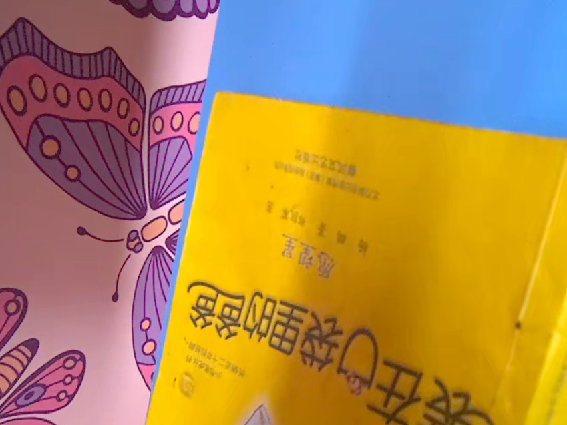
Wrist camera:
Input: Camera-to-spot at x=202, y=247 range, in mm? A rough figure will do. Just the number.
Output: 168
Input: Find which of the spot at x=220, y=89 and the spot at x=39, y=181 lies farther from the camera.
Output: spot at x=39, y=181
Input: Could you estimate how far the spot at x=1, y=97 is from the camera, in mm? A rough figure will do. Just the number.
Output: 372
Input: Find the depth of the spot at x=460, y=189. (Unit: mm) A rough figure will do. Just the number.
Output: 91
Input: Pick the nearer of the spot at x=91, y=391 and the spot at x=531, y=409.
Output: spot at x=531, y=409
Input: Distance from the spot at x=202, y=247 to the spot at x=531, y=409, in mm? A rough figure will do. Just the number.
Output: 121
